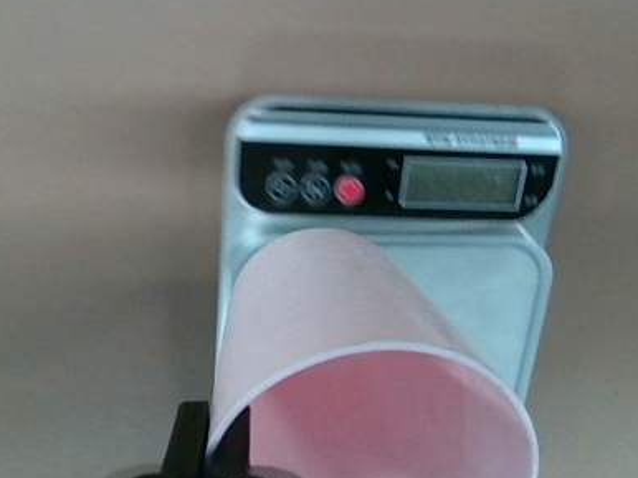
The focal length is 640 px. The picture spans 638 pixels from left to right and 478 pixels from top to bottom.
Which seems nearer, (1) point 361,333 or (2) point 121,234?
(1) point 361,333

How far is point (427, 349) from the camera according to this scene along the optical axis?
147 mm

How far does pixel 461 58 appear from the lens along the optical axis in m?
0.28

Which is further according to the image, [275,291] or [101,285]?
[101,285]

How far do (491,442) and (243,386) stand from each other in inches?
2.84

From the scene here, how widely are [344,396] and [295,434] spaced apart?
0.072 feet

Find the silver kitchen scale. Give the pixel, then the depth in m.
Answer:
[397,182], 0.263 m

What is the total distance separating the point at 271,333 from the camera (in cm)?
16.0

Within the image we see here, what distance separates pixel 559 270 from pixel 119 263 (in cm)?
21.8

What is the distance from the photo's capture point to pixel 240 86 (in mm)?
269

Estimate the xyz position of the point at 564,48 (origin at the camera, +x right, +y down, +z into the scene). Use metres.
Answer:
(0.107, -0.084, 0.287)

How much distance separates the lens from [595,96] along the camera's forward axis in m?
0.30

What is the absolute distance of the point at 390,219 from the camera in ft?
0.88

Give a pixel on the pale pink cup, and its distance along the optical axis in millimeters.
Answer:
[380,377], 223 millimeters

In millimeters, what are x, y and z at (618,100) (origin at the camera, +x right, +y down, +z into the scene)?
(136, -64, 303)

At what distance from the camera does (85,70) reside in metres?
0.26

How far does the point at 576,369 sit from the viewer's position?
0.37 m

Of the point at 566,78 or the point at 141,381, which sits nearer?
the point at 566,78

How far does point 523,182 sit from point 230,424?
0.580 ft
